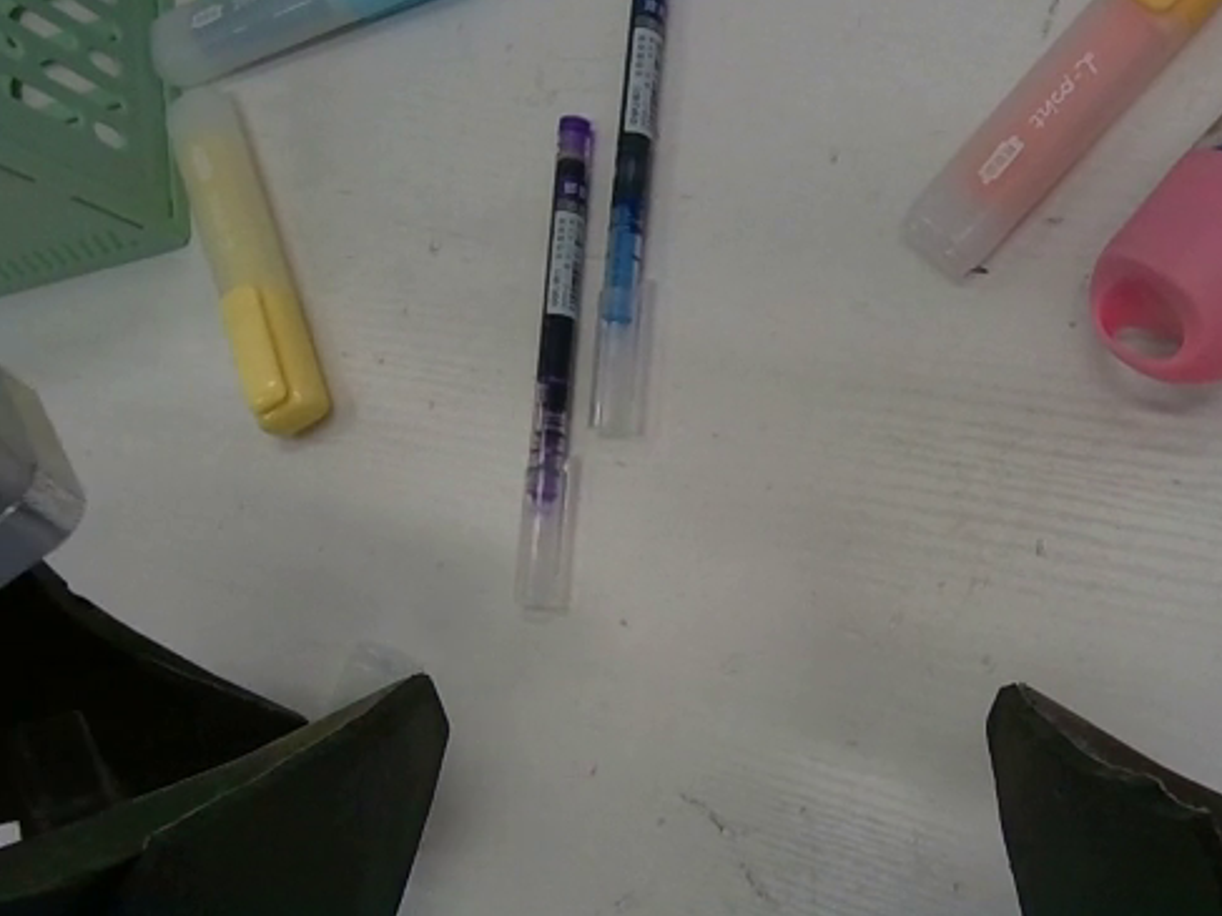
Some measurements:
Operator: How wide is the yellow highlighter located at column 284, row 385, for grasping purposes in metres? A rough figure will do. Format: JSON
Robot: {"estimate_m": 0.02}
Operator: How far is the yellow highlighter located at column 284, row 385 to the blue pen located at column 623, row 304 in metres? A rough figure will do. Format: JSON
Robot: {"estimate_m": 0.11}
Operator: In terms of distance to the camera, which is greater: the orange highlighter located at column 1137, row 26 or the blue pen located at column 623, row 304? Format: JSON
Robot: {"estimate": "blue pen"}
